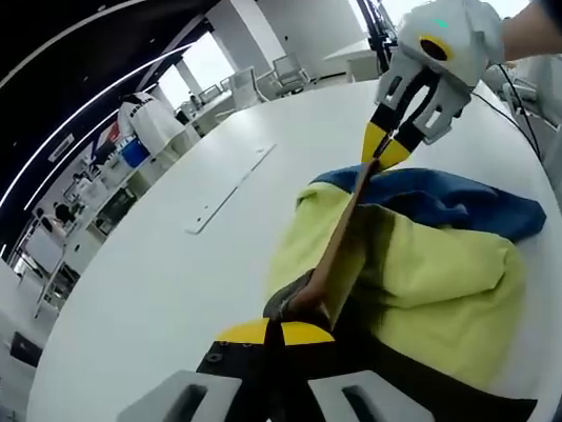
What's the distance to the garment at (422, 274) from the camera position? Reply in plain English.
The camera is 0.15 m from the garment at (422, 274).
How far do you reckon the spot at pixel (407, 382) is from the garment at (422, 274)? Reply in plain English.
0.09 m
Need to know if the spot at pixel (407, 382) is further from the camera than the spot at pixel (271, 95).
no
I want to know how far the spot at pixel (126, 277) is from the camera. Reply in plain English.
0.40 m.
In three-dimensional space, how far apart are the spot at pixel (126, 277) and the spot at pixel (174, 149)? Reply in plain English.
The distance is about 1.92 m.
